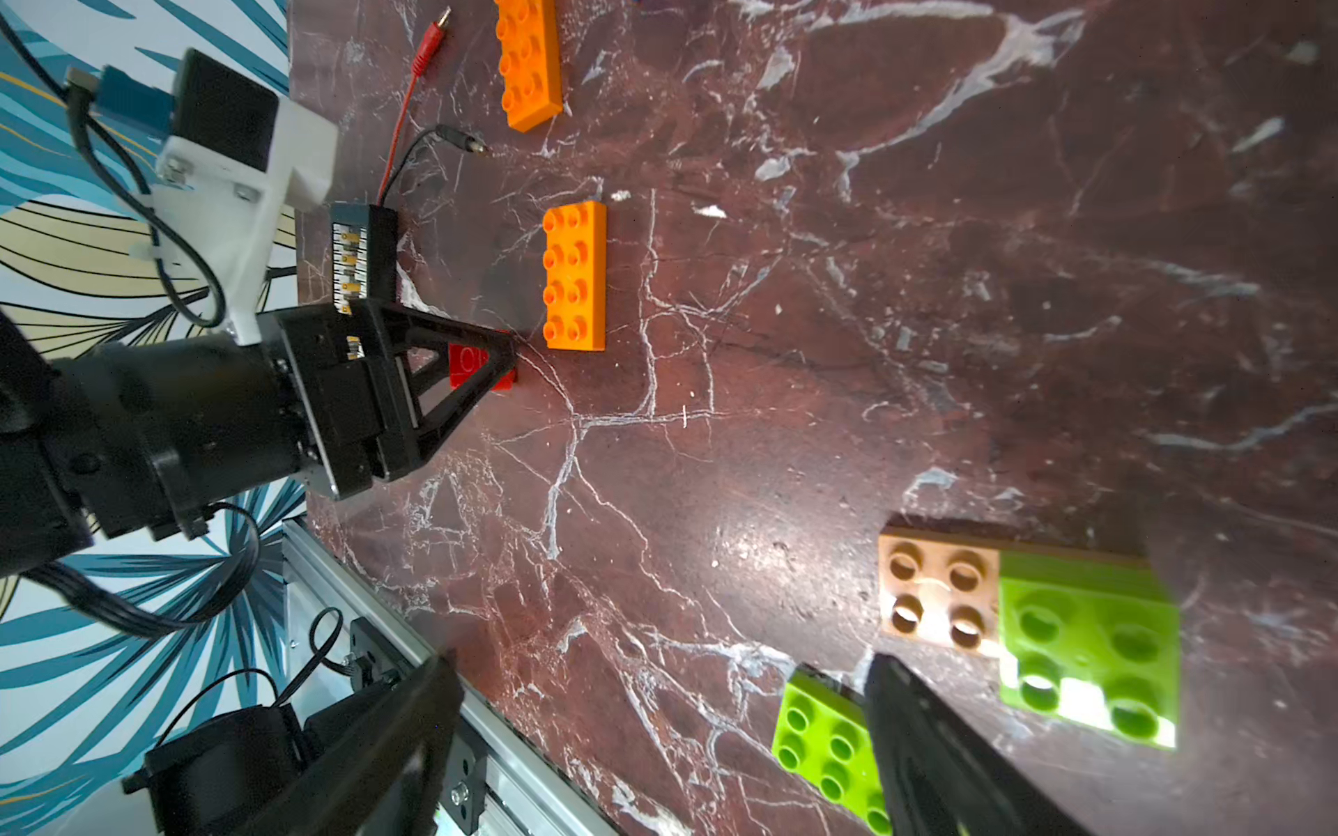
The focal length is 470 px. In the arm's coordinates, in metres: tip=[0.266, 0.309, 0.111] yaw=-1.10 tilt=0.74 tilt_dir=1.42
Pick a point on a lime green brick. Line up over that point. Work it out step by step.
Lime green brick: at (1089, 616)
Where the gripper would land: (819, 543)
Offset right in the image: about 0.071 m
Offset up in the image: about 0.005 m (measured in the arm's xy plane; from this camera angle, the point appears below the landing spot)
Image right, in the arm's axes = (cos(yaw), sin(yaw)) = (cos(-1.10), sin(-1.10)) = (0.454, -0.891)
Image up, in the arm's axes = (-sin(yaw), cos(yaw)) = (0.891, 0.454)
Move = offset right * image right + offset up * image up = 0.071 * (0.454, -0.891) + 0.005 * (0.891, 0.454) = (0.037, -0.061) m
Goal = tip + move = (0.266, 0.309) + (0.037, -0.061) = (0.303, 0.248) m
Length of the move = sqrt(0.037^2 + (-0.061)^2) = 0.071 m
Lined up already (within 0.02 m)? 0.071 >= 0.02, so no
